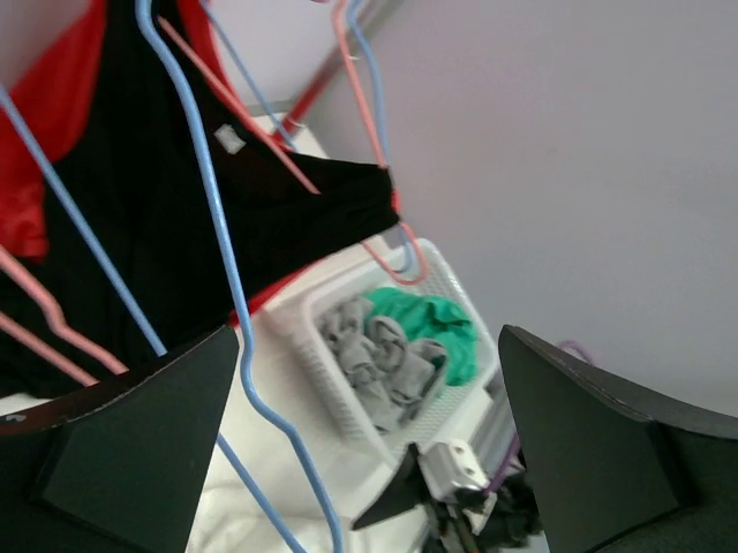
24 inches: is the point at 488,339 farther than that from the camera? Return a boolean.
True
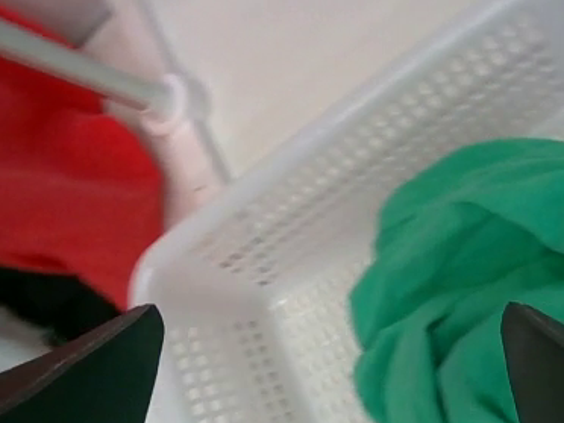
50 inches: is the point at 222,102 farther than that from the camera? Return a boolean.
False
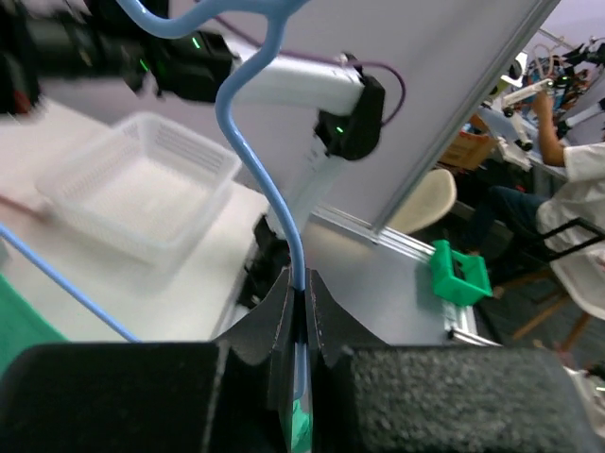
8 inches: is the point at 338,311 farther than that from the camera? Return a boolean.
False
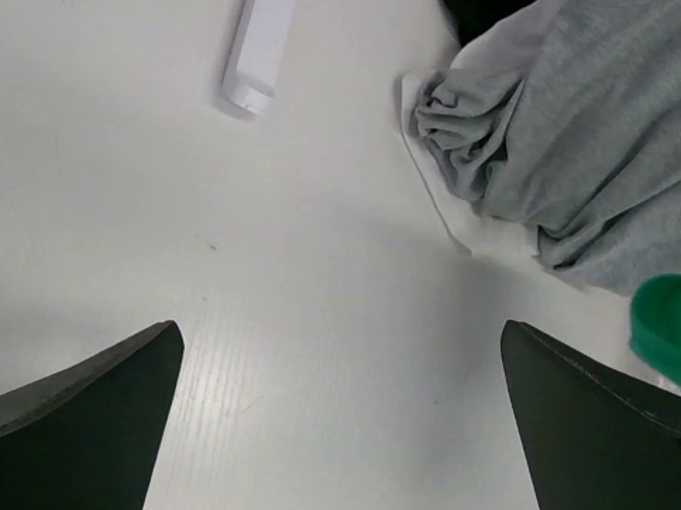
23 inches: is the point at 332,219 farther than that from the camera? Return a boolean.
False
